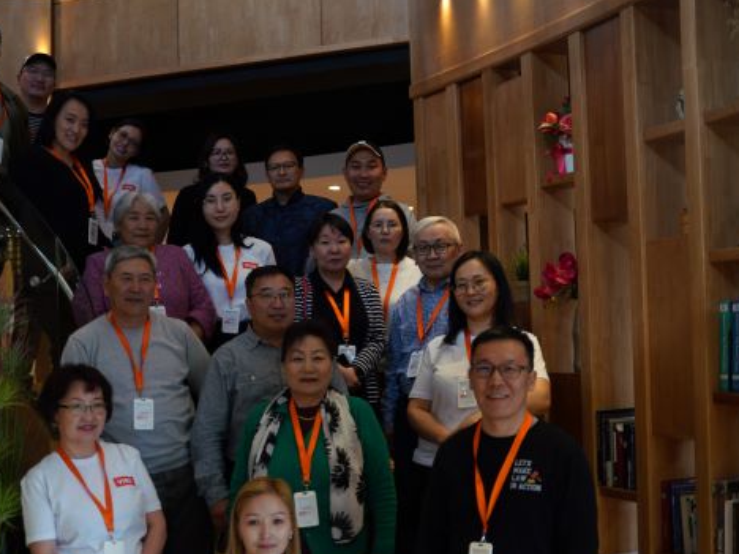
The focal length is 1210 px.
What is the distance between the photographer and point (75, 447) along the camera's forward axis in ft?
12.3

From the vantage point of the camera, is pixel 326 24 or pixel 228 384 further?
pixel 326 24

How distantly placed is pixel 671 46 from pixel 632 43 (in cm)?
17

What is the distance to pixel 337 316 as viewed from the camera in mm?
4868

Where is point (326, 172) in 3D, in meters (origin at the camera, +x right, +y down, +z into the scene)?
(-0.38, -0.91, 10.61)

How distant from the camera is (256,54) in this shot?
9.11 meters

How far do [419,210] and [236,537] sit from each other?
12.0ft

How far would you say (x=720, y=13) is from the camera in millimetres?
4411

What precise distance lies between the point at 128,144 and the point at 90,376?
248 cm

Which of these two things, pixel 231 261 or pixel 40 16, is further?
pixel 40 16

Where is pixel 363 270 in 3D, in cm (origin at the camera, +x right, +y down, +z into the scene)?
(-3, -3, 540)

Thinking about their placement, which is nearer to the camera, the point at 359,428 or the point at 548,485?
the point at 548,485

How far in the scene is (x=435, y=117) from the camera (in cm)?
679

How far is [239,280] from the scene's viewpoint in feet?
17.7

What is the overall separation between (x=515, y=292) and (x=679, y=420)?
1613mm

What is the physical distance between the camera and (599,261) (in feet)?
16.5

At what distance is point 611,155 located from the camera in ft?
16.1

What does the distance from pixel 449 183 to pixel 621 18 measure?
76.7 inches

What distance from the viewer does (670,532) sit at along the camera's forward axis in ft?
14.6

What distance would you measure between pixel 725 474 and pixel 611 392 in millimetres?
815

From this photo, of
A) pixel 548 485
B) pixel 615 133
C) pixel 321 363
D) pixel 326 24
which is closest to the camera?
pixel 548 485

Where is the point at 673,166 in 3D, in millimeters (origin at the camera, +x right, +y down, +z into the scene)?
(1155, -419, 4719)

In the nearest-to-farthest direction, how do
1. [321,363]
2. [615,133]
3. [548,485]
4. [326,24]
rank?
[548,485]
[321,363]
[615,133]
[326,24]
